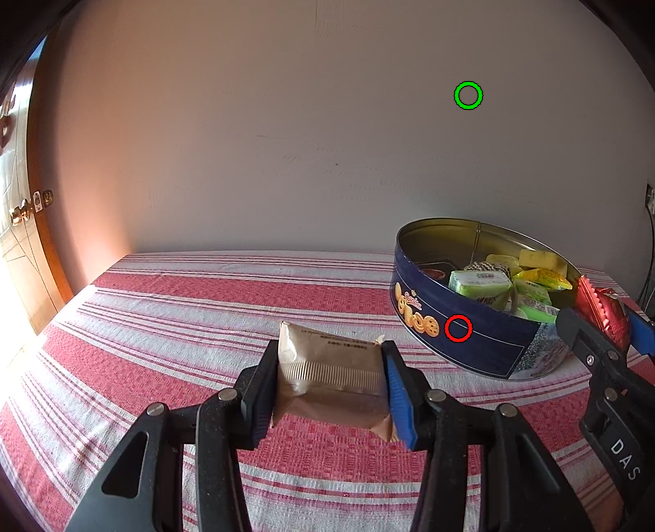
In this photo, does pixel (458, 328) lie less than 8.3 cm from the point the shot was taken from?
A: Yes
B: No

B: No

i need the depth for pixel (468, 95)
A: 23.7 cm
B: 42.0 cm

A: 23.7 cm

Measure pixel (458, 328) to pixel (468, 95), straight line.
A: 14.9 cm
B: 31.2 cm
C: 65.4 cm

B: 31.2 cm

